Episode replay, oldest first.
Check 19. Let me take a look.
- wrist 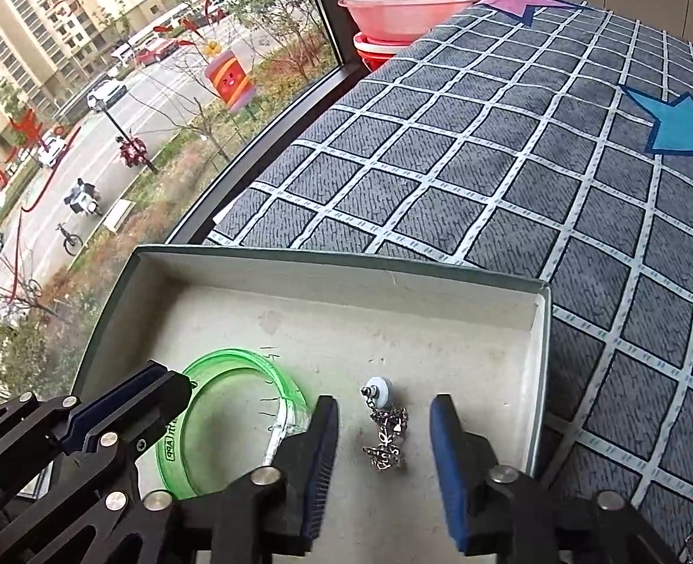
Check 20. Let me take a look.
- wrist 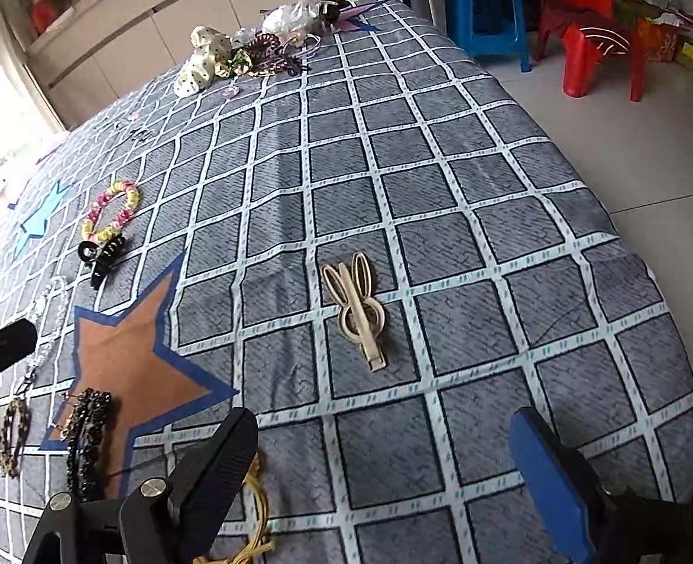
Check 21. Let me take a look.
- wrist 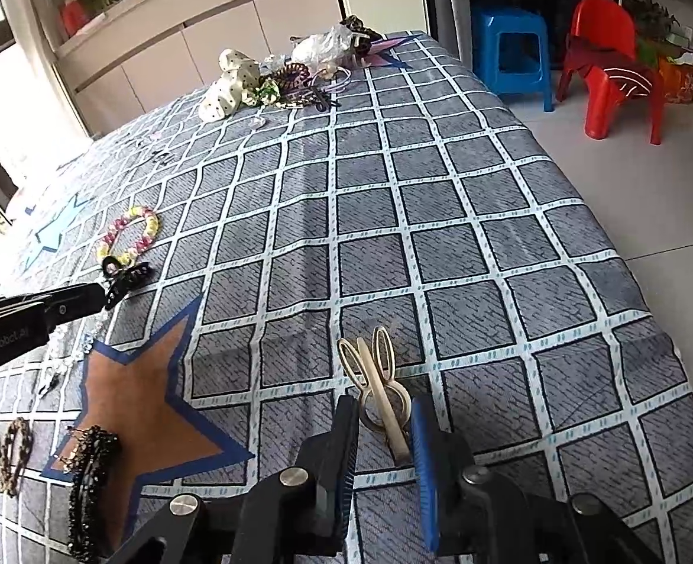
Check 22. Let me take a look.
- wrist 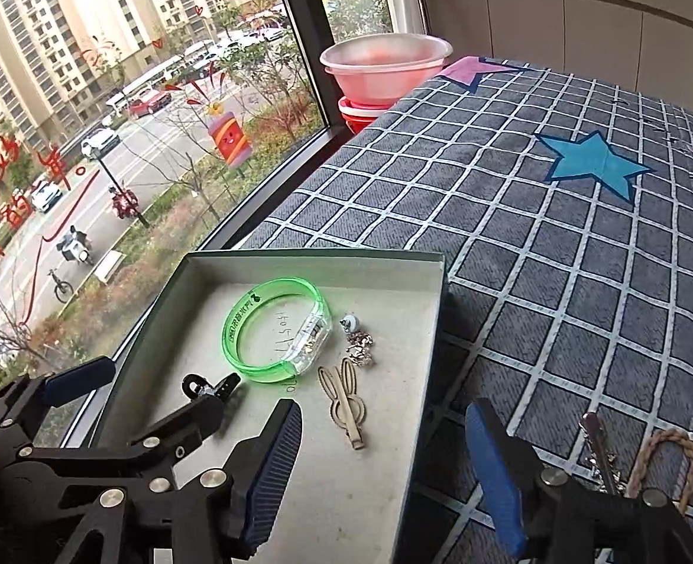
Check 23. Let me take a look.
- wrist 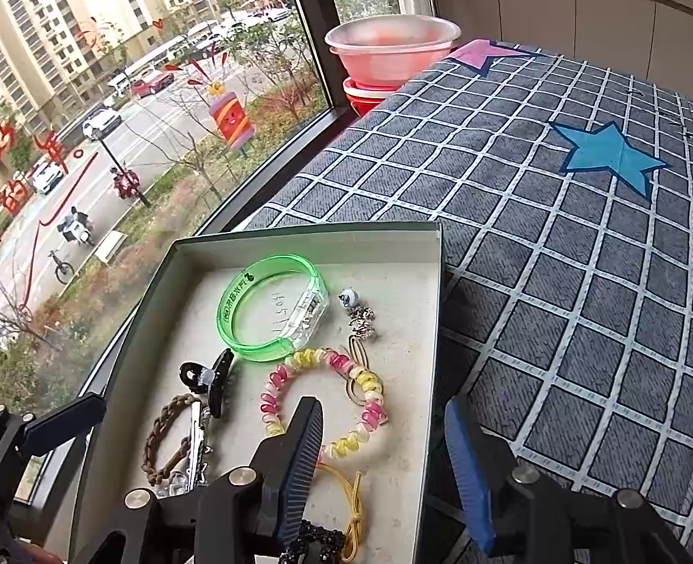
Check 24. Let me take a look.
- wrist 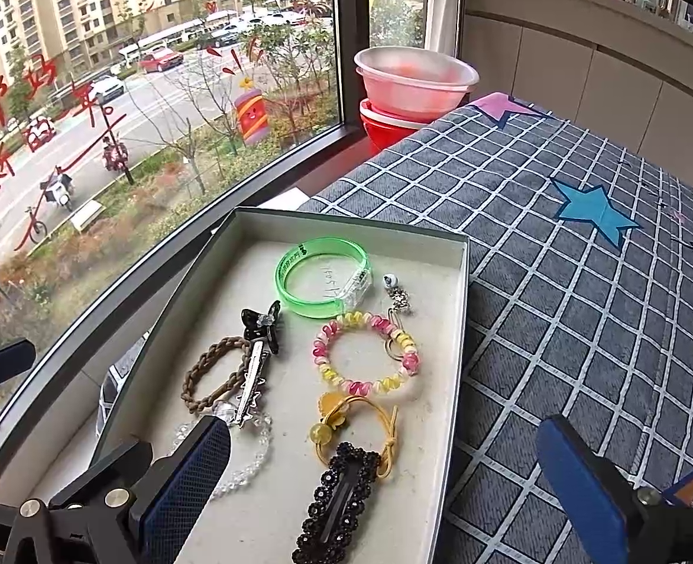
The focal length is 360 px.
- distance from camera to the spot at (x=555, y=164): 0.423 m
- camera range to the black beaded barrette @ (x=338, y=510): 0.173 m
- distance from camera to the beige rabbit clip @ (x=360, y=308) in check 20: 0.150 m
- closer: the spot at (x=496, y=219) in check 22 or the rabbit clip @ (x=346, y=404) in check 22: The rabbit clip @ (x=346, y=404) in check 22
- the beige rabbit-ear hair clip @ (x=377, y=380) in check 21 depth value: 0.134 m
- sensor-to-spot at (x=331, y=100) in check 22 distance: 1.200 m
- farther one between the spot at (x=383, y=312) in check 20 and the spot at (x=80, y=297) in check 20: The spot at (x=80, y=297) in check 20
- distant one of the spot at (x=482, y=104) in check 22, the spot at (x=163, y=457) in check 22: The spot at (x=482, y=104) in check 22
